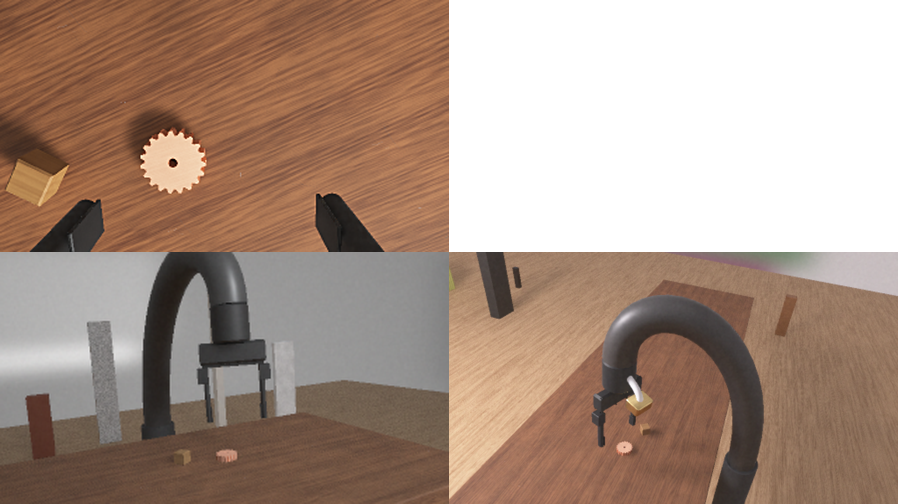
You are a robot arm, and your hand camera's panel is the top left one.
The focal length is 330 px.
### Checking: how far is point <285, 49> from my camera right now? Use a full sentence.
Point <285, 49> is at a depth of 20.8 centimetres.

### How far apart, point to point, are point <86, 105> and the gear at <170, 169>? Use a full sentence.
Between point <86, 105> and the gear at <170, 169>, the distance is 7.0 centimetres.

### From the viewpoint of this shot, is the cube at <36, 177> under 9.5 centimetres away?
No

